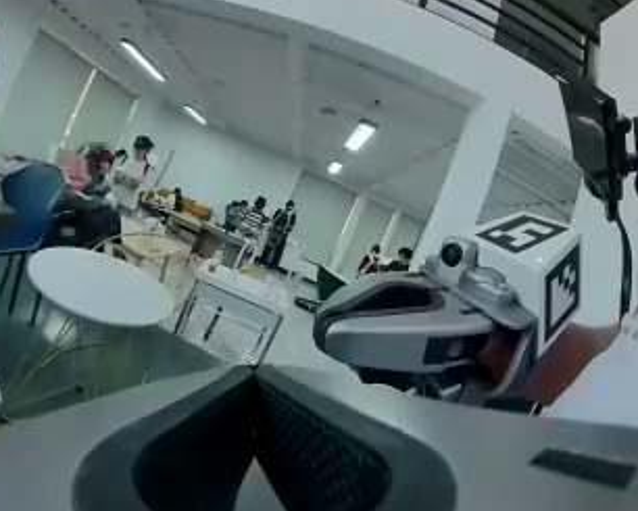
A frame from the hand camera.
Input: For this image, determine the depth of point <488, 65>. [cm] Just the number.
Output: 202.2
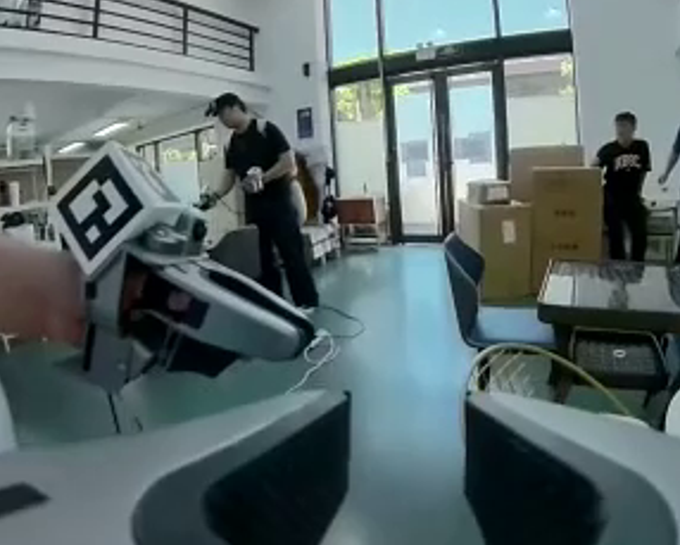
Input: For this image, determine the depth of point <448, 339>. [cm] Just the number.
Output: 240.5
